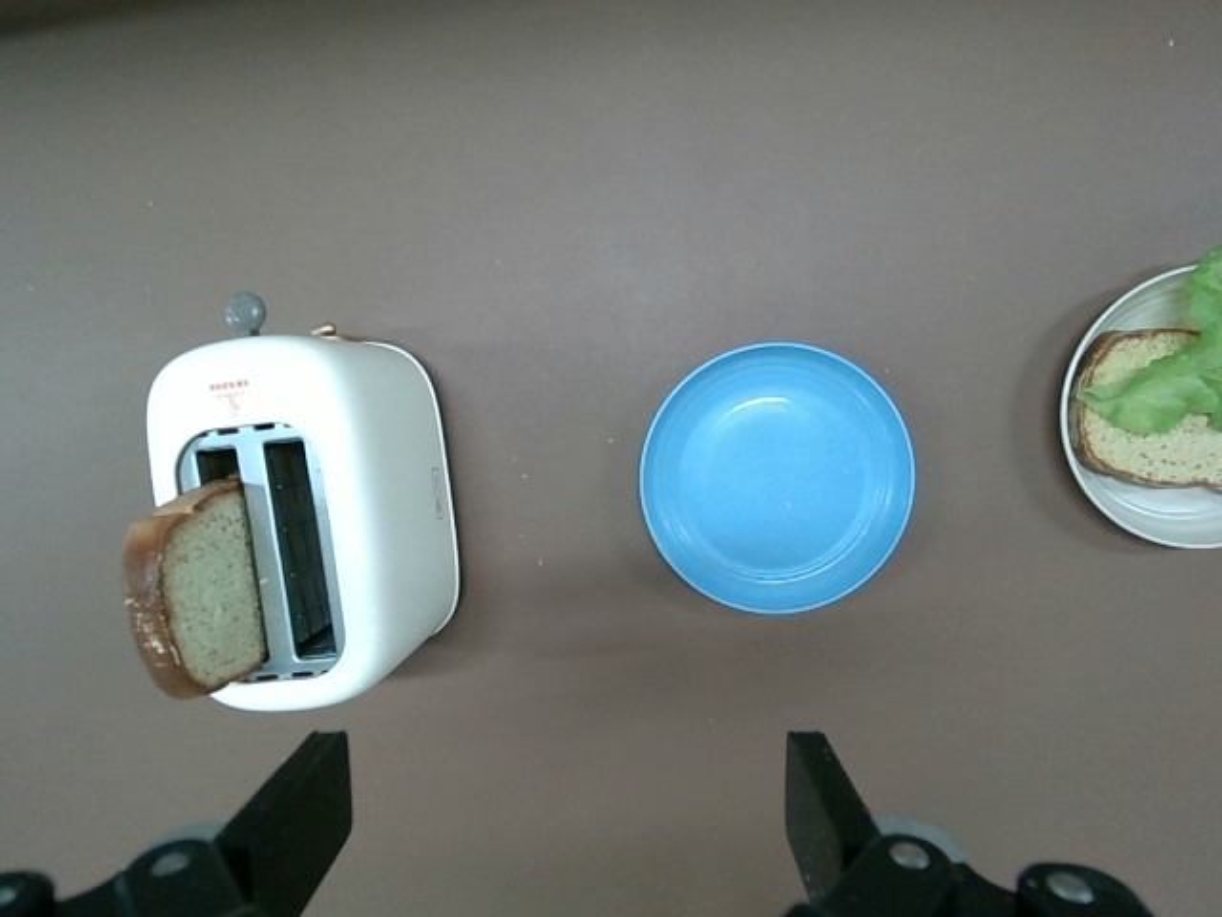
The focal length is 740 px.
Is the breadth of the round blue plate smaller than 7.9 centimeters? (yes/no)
no
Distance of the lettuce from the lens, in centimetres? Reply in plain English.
The depth of the lettuce is 50.2 centimeters.
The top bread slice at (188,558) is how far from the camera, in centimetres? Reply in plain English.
The top bread slice at (188,558) sits 37.4 centimeters from the camera.
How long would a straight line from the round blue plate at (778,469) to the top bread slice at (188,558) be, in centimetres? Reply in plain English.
The vector from the round blue plate at (778,469) to the top bread slice at (188,558) has a length of 38.4 centimeters.
